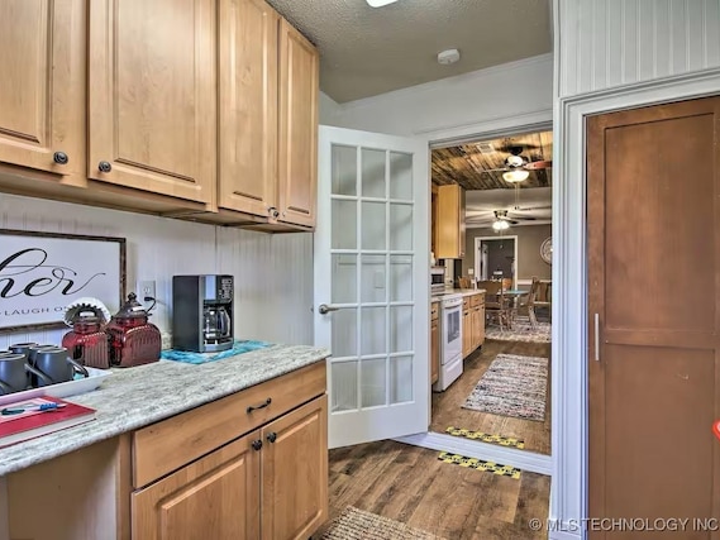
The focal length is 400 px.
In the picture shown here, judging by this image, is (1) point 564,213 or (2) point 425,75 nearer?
(1) point 564,213

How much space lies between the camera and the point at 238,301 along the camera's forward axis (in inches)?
85.7

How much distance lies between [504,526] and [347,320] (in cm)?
133

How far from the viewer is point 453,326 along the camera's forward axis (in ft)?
13.5

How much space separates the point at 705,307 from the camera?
1.54m

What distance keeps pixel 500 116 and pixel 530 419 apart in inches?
89.3

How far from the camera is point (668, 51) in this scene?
1568 millimetres

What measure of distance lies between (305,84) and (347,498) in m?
2.16

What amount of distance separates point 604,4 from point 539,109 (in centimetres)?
71

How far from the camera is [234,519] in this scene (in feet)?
3.96

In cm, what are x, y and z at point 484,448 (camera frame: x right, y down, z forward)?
(80, 115, 256)

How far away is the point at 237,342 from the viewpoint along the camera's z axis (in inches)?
73.0

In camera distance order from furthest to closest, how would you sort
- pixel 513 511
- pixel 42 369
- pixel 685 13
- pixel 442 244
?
pixel 442 244
pixel 513 511
pixel 685 13
pixel 42 369

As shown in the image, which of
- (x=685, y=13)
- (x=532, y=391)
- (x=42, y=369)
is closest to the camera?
(x=42, y=369)

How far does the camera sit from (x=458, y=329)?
4317 millimetres

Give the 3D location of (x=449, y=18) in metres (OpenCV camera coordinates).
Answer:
(0.44, -1.25, 1.96)

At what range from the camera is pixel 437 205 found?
18.3 ft

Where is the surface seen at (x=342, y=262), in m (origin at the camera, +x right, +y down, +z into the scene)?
(-0.11, -0.05, 2.49)

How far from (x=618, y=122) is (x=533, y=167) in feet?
9.61

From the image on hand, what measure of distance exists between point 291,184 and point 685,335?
5.86 ft

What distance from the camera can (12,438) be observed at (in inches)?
30.5

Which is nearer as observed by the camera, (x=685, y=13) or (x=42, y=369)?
(x=42, y=369)

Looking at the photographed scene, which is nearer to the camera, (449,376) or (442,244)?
(449,376)
